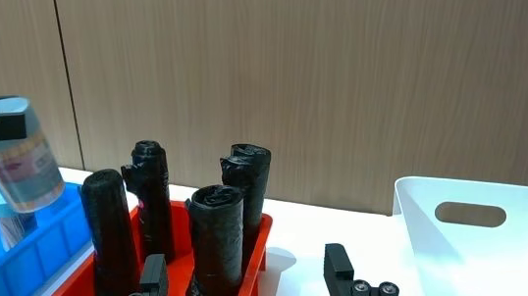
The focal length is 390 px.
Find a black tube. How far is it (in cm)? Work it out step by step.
Position in the image: (102, 192)
Endpoints: (92, 238), (130, 232)
Span in pixels = sqrt((130 - 92)^2 + (238 - 232)^2) = 38 px
Real span: about 3.6 cm
Depth = focal length * real span / span in pixels = 390 * 3.6 / 38 = 36.9 cm
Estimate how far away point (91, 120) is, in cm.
71.3
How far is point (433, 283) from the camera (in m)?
0.462
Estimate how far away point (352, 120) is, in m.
0.569
